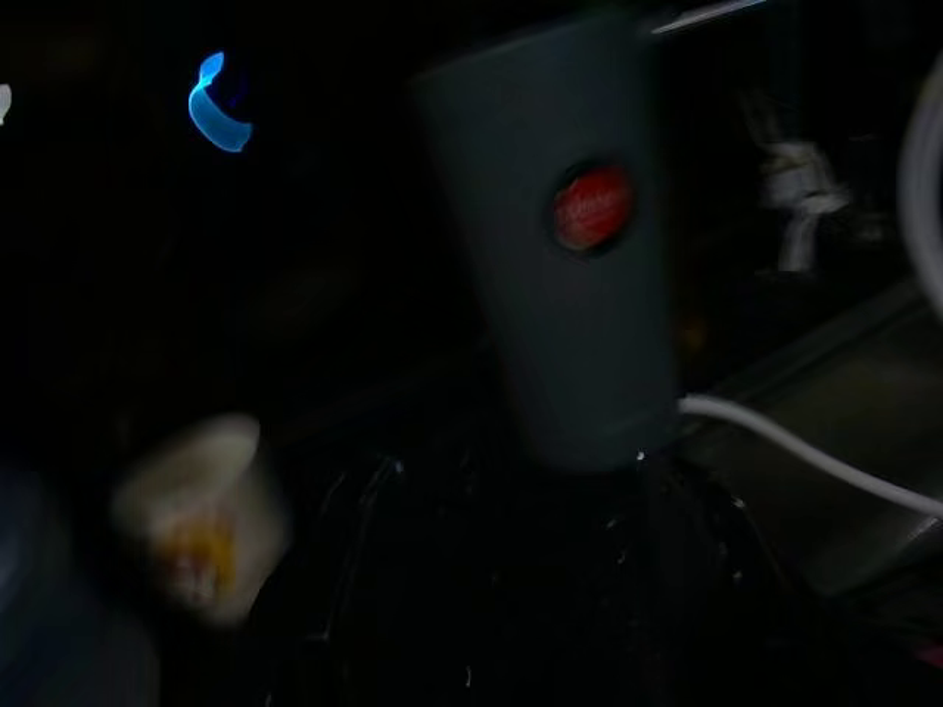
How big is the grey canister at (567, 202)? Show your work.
True span ≈ 23.7 cm
Edge pixels: (520, 32), (638, 458)
Apparent span = √((638 − 520)² + (458 − 32)²) = 442 px
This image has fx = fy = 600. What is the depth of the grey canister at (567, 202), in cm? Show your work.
Distance = focal length × true span ÷ apparent span = 600 × 23.7 ÷ 442 = 32.2 cm
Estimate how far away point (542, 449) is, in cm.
36.6
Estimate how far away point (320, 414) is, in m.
0.421
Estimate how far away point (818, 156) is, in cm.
47.4
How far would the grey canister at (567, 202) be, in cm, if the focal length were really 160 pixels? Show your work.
Distance = focal length × true span ÷ apparent span = 160 × 23.7 ÷ 442 = 8.6 cm
